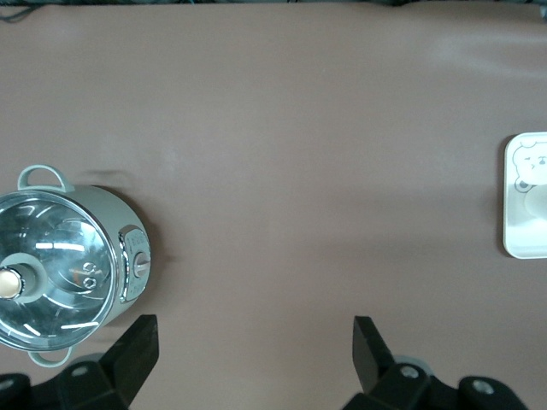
When pixel 373,227 and pixel 103,225 are compared by distance to the camera, the closer is pixel 103,225.
The camera's distance to pixel 440,310 comes out to 60.5 centimetres.
Pixel 455,308 appears at a camera distance of 60.4 centimetres.
